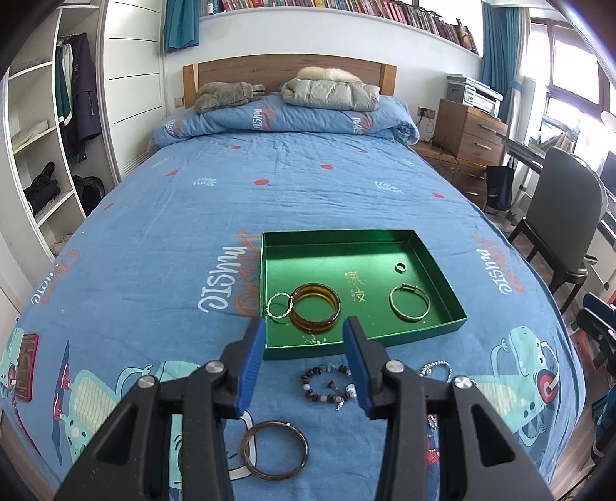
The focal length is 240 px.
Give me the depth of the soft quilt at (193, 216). About 0.509 m
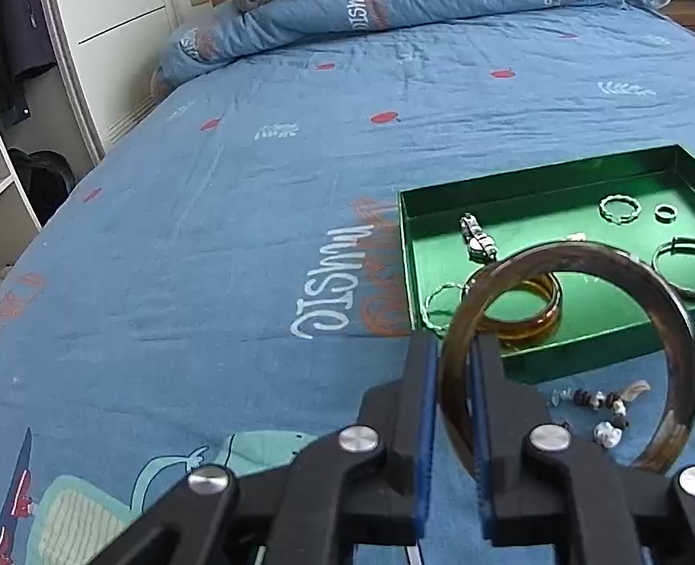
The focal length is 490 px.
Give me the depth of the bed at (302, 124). About 0.757 m
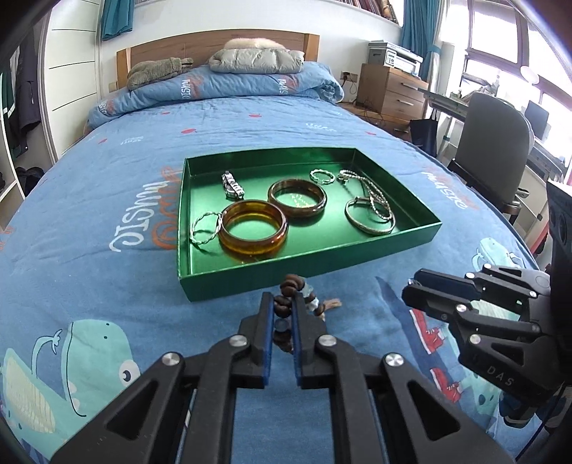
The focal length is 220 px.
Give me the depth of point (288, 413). About 0.118 m
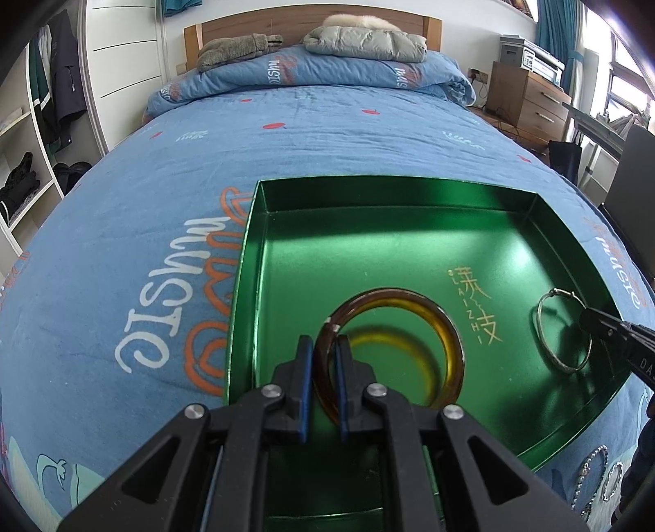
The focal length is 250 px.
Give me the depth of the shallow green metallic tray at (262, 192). About 0.188 m
